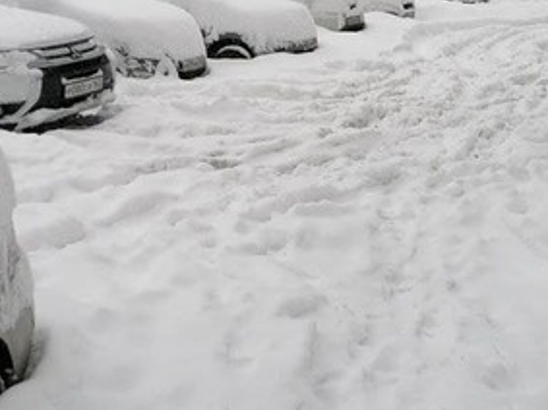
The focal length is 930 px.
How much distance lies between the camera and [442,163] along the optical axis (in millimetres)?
7073

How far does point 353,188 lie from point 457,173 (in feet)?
2.70

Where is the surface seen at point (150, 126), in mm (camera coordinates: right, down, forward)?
(-1134, -735, 8898)

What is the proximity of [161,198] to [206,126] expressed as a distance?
2393 millimetres

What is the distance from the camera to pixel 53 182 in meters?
6.94

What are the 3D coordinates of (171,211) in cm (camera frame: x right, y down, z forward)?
(-66, 4, 624)

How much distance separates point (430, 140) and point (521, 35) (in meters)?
8.09

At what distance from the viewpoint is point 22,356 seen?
12.2 feet

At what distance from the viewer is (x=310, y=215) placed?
6029 mm

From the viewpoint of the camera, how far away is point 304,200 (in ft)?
21.0

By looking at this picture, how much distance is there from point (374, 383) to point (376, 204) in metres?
2.45

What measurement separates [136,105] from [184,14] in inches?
86.3

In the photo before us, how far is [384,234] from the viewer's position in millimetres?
5630

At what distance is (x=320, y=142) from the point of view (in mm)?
7966

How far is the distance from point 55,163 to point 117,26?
360cm

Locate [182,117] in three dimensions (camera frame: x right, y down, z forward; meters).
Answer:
(-0.87, -0.86, 9.28)

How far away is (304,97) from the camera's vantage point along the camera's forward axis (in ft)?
33.5

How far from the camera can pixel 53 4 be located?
10.7 metres
